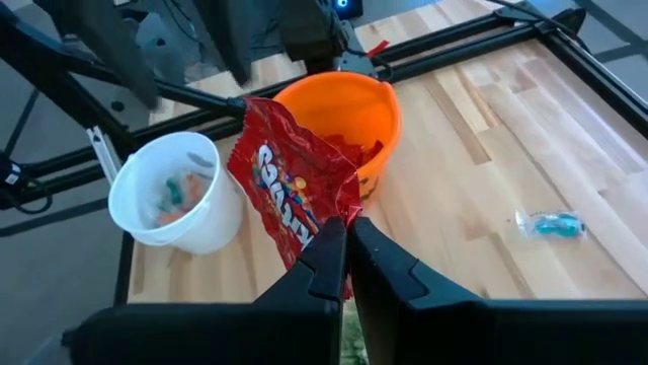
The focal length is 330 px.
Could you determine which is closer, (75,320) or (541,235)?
(541,235)

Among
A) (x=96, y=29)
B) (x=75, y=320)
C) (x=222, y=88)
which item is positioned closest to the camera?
(x=96, y=29)

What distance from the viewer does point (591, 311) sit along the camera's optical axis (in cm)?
3.6

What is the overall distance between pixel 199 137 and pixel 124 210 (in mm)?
129

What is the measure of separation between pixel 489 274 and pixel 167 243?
37.4 centimetres

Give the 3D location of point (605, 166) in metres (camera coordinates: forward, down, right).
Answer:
(0.413, -0.018, 0.358)

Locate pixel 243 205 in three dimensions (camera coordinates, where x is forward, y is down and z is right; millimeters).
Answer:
(499, 37, -119)

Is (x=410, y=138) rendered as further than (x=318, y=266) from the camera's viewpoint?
Yes

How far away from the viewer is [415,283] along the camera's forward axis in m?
0.07

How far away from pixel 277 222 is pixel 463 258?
0.32m

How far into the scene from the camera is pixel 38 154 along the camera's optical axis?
218.4 centimetres

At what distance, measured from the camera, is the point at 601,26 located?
5.435 ft

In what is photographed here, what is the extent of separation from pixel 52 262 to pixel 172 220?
63.19 inches

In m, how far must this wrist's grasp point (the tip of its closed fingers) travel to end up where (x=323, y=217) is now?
0.01

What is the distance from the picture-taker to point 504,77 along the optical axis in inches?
20.66

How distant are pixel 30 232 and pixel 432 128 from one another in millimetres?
2108

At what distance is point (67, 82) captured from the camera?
1.448ft

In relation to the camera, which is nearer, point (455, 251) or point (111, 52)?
point (111, 52)

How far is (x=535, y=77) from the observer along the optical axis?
512mm

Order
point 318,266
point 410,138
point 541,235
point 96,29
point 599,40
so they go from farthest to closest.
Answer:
1. point 599,40
2. point 410,138
3. point 541,235
4. point 96,29
5. point 318,266

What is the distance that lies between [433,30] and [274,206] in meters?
0.61

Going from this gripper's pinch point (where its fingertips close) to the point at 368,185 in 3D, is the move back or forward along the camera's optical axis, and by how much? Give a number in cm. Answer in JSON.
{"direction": "forward", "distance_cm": 26.5}

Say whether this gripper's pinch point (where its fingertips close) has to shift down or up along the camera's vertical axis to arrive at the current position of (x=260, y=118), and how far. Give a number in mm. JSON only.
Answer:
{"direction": "up", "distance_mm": 43}

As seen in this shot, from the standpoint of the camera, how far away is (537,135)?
0.46 m

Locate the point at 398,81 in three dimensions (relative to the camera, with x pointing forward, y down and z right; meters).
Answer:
(0.569, -0.171, 0.131)

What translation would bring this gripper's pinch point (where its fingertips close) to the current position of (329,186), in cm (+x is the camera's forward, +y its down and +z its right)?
(0.5, -1.7, -0.8)

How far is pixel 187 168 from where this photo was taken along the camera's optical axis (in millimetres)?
483
